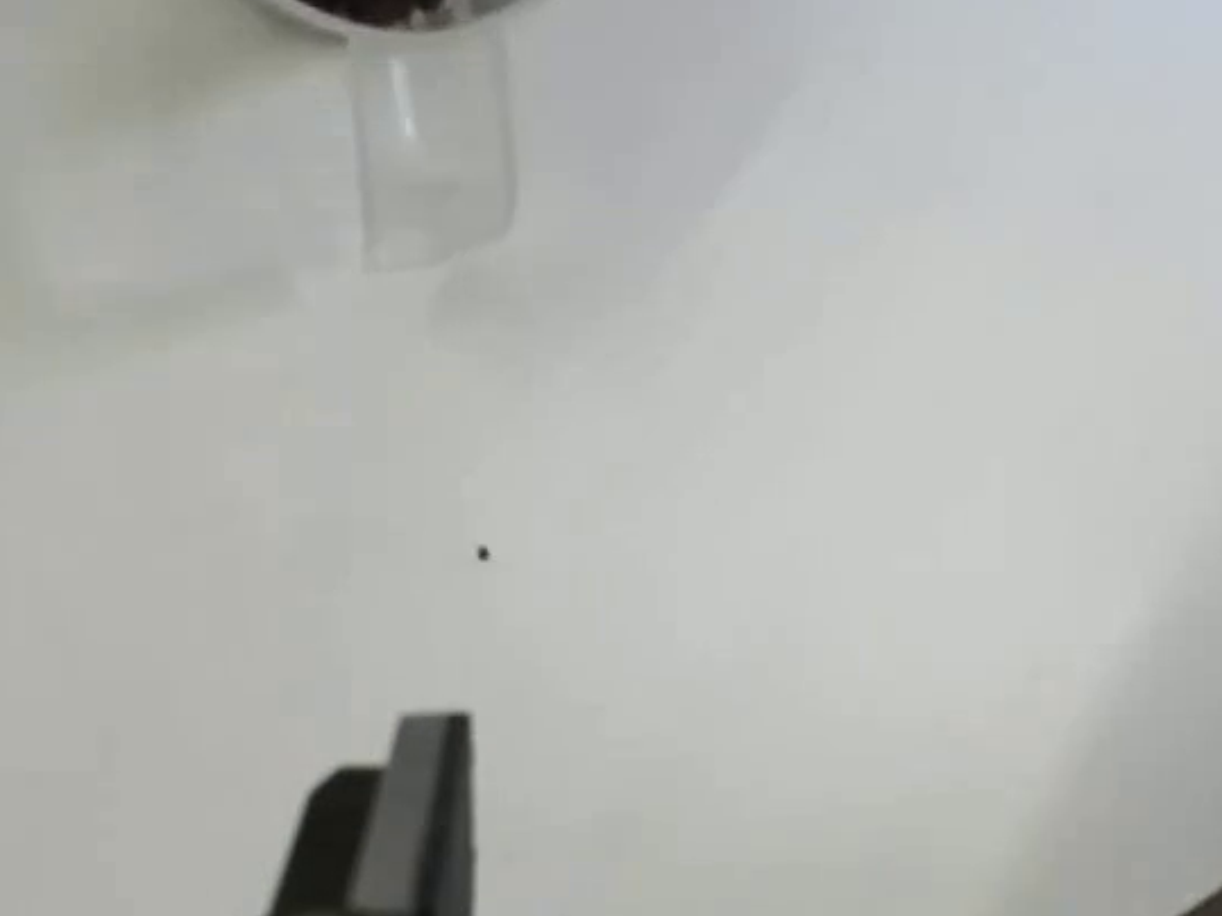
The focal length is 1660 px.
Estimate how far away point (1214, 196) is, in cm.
41.4
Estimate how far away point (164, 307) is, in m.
0.35
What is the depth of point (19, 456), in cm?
35.4
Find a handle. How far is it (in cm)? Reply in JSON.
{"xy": [418, 75], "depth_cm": 36.0}
